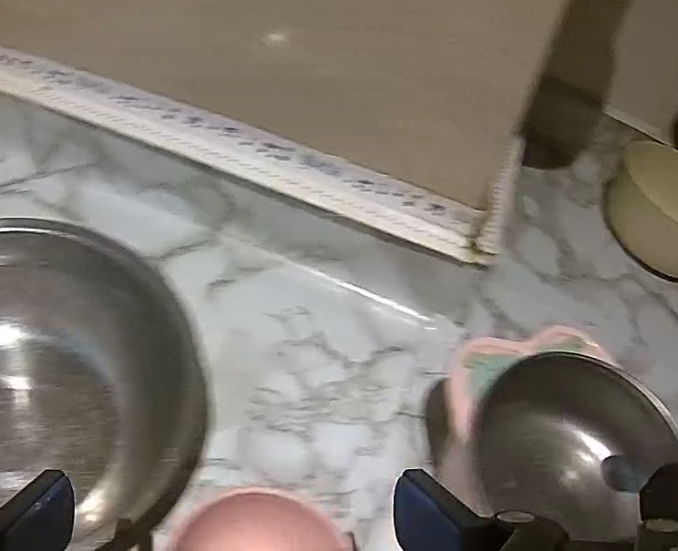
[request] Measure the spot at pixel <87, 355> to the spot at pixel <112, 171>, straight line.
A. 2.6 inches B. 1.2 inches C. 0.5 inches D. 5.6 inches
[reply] D.
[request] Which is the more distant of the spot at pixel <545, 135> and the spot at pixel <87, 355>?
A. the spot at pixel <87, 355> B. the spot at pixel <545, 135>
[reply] B.
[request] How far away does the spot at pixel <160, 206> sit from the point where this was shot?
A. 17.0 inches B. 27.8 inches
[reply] A.
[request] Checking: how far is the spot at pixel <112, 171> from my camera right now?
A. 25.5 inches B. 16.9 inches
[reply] B.
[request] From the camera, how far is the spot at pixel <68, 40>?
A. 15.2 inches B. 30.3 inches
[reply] A.
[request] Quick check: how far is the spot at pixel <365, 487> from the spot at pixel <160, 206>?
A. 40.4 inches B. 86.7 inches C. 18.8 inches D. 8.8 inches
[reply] D.
